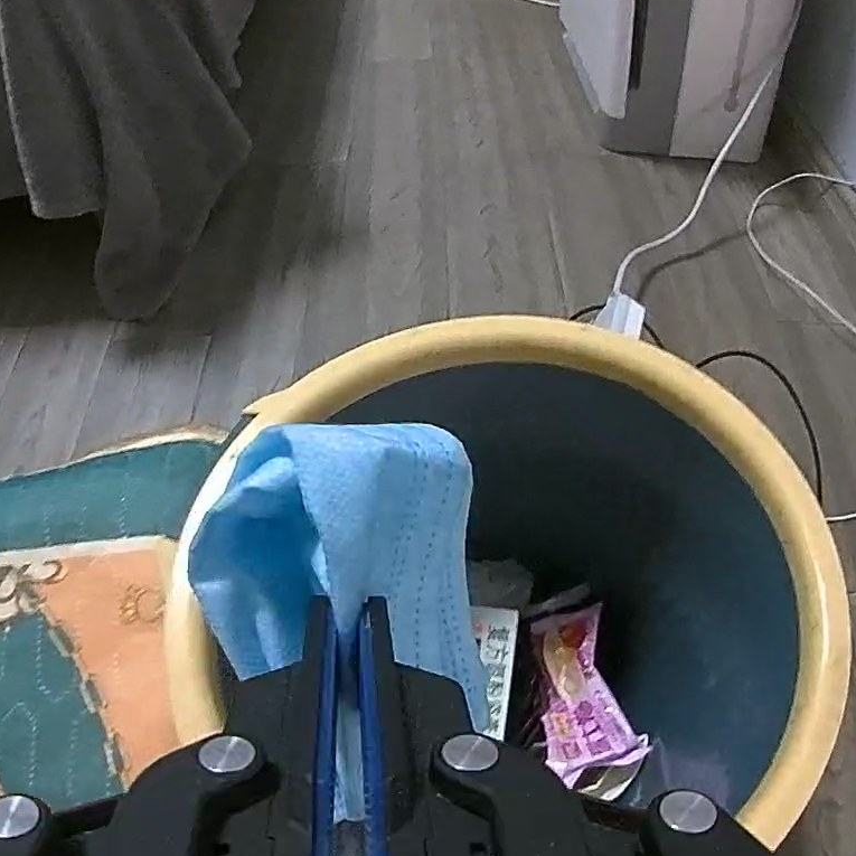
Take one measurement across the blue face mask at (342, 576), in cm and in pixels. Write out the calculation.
True size ≈ 5.4 cm
Opposite edges: (189, 576), (466, 576)
Apparent size = 466 − 189 = 277 px
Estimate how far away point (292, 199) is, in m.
0.792
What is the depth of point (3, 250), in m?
0.831
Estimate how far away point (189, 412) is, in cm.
63.5
